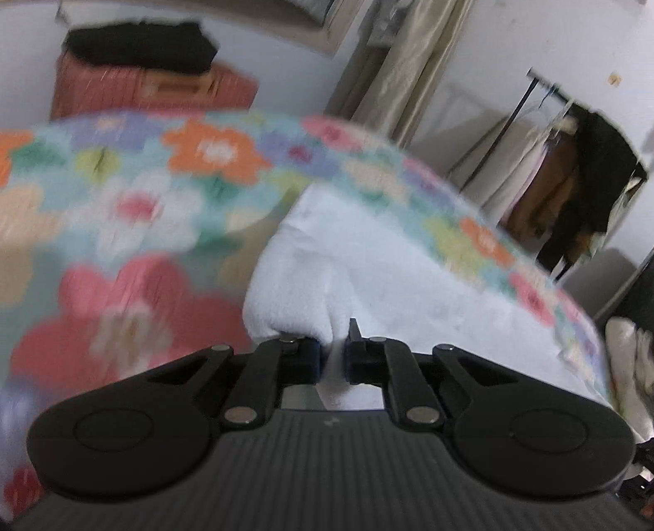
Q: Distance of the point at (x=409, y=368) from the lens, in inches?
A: 3.2 inches
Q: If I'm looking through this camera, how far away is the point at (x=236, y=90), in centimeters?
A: 55.4 centimeters
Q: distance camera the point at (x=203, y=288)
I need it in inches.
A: 9.0 inches
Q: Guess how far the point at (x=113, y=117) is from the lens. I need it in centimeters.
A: 32.6 centimeters
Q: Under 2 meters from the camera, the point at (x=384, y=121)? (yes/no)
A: yes
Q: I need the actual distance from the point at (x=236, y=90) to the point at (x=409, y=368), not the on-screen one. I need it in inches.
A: 25.6 inches
